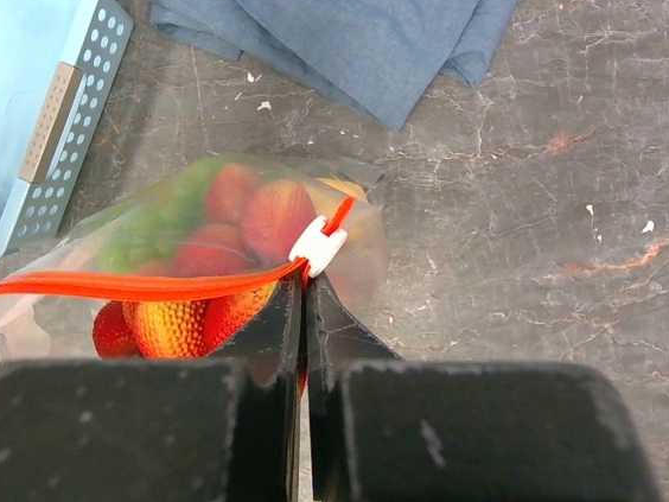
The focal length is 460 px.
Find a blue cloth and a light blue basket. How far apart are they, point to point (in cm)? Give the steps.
Blue cloth: pixel (362, 17), depth ≈ 33.8 cm
Light blue basket: pixel (30, 30), depth ≈ 36.8 cm
Difference in the image plane ≈ 26.3 cm
Depth difference = 36.8 − 33.8 = 3.0 cm
Total distance = √(difference in the image plane² + depth difference²) = √(26.3² + 3.0²) = 26.5 cm
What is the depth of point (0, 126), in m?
0.373
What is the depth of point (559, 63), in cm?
35.3
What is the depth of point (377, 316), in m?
0.371
